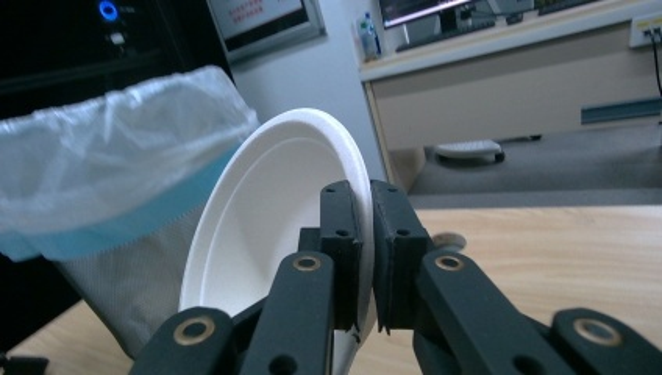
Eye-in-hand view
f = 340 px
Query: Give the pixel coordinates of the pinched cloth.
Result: This photo doesn't show any pinched cloth.
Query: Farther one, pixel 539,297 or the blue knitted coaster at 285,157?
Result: No blue knitted coaster in view, so I can't say.
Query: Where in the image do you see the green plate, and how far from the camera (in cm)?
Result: I'd need a view that shows the green plate, and this one doesn't.
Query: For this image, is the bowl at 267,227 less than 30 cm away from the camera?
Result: yes
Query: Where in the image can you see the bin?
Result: 100,205
